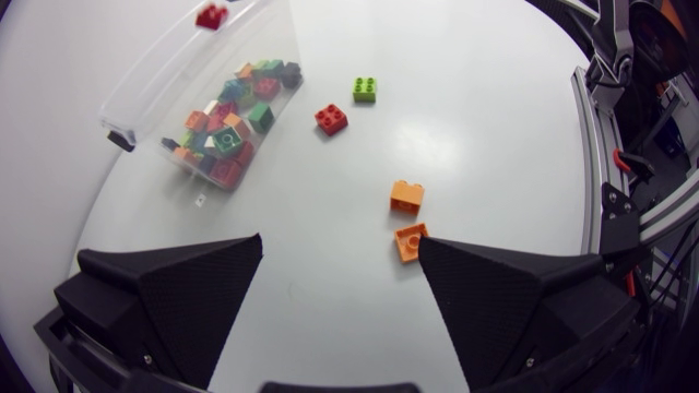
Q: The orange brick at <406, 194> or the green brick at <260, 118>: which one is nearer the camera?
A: Pretty sure it's the orange brick.
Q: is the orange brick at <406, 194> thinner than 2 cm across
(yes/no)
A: no
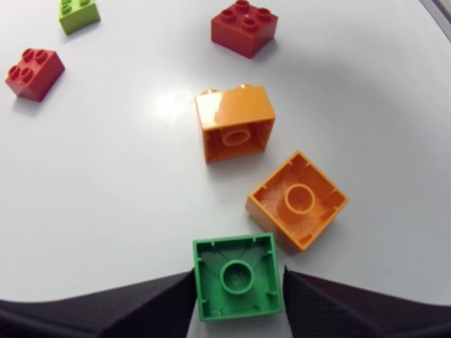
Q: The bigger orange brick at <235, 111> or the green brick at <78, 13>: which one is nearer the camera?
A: Pretty sure it's the bigger orange brick.
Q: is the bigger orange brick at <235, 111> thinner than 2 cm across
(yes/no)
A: no
